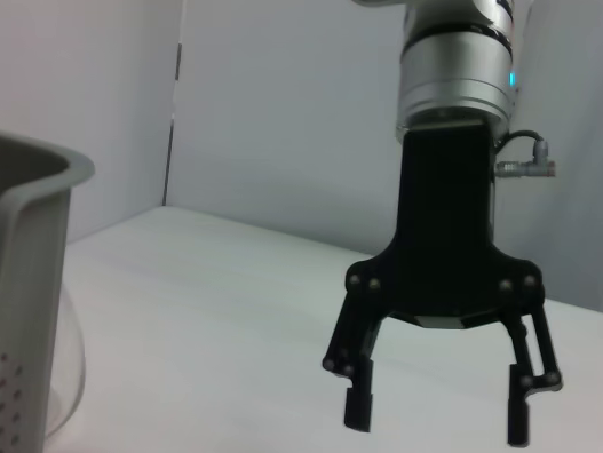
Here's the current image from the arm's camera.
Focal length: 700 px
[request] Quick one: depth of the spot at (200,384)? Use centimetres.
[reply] 48.8 cm
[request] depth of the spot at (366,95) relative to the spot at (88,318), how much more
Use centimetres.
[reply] 24.2 cm
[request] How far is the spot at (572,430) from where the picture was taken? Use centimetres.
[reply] 50.5 cm
